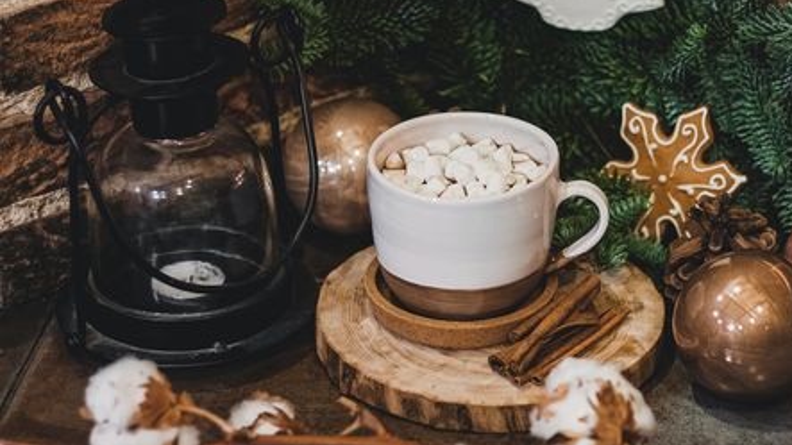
1. Estimate, in the real 3D scene, the distance from the wooden slice coaster @ x=460, y=370 to the black metal lantern @ x=177, y=183. Give it in inches.
About 7.7 in.
2. 6 in of clearance, enough for the white ceramic mug? True or false?
True.
3. Can u tell how long the marshmallow pile is
Give it in inches.
About 3.4 in.
4. Length of the wooden slice coaster @ x=460, y=370 (longest side)? Give it in inches.
About 7.0 in.
